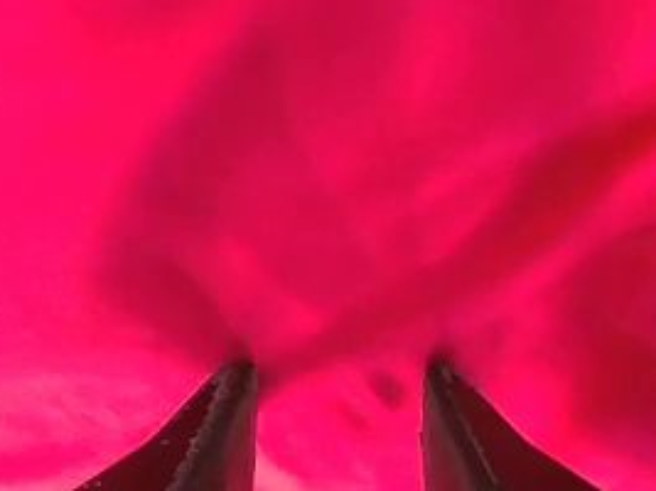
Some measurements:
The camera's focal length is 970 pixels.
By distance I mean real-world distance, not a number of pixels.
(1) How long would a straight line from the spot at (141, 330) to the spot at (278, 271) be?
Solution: Approximately 1.0 in.
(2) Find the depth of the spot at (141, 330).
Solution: Approximately 5.8 in.
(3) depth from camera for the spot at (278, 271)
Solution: Approximately 5.5 in.
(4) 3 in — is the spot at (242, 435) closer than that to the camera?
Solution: Nope.
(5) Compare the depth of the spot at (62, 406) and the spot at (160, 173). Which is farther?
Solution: The spot at (62, 406).
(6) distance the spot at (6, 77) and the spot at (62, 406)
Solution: Approximately 2.2 in.
